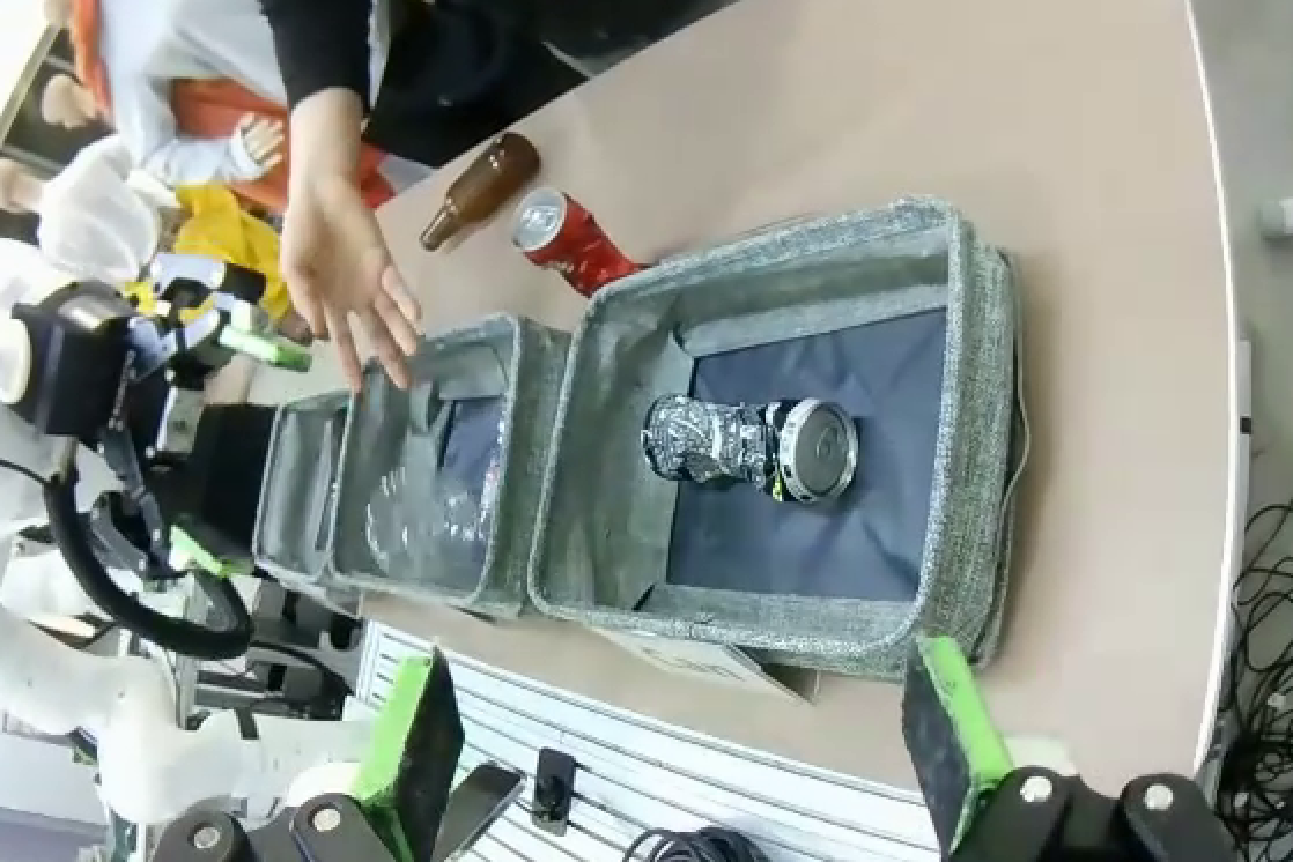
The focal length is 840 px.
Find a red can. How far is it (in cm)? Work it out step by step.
Pixel: (556, 232)
Endpoints: (550, 266), (594, 222)
Span in the image = √((594 − 550)² + (266 − 222)²) = 62 px
Real span ≈ 4.5 cm
Distance = focal length × real span ÷ span in the image = 840 × 4.5 ÷ 62 = 61.0 cm
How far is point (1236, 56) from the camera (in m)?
1.071
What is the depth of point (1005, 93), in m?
0.445
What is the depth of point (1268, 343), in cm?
97.2
